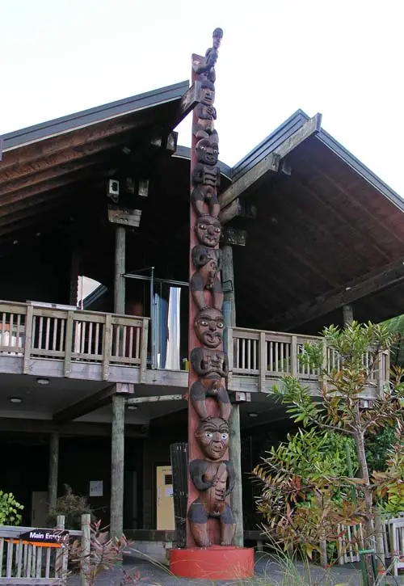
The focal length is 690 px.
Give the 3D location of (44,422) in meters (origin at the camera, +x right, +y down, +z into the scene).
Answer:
(-3.88, 3.19, 17.12)

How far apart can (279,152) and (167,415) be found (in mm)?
7250

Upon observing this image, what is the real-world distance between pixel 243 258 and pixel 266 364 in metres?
4.96

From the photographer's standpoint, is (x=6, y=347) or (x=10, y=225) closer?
(x=6, y=347)

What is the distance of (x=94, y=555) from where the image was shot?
236 inches

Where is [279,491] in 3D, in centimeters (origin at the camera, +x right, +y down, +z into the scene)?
(57, 147, 512)

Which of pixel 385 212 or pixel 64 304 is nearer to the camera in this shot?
pixel 385 212

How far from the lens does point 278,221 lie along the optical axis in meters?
16.4

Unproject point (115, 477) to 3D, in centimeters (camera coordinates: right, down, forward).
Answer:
(-153, 324, 1220)

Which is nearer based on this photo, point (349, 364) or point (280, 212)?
point (349, 364)

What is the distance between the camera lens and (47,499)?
19.1 m

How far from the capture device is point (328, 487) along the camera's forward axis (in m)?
5.06

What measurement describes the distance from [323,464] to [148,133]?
9.76m

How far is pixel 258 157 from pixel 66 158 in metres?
4.08

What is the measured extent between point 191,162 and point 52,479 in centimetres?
915

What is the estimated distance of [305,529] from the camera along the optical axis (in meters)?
4.81

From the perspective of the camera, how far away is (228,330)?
13789 millimetres

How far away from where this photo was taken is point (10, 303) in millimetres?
11828

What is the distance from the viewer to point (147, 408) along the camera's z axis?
16.5 meters

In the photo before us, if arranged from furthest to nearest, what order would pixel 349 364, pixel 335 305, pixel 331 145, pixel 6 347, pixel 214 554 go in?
pixel 335 305, pixel 331 145, pixel 6 347, pixel 214 554, pixel 349 364

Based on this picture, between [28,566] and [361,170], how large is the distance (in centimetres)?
986

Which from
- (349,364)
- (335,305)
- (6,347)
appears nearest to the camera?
(349,364)

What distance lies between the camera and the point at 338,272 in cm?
1677
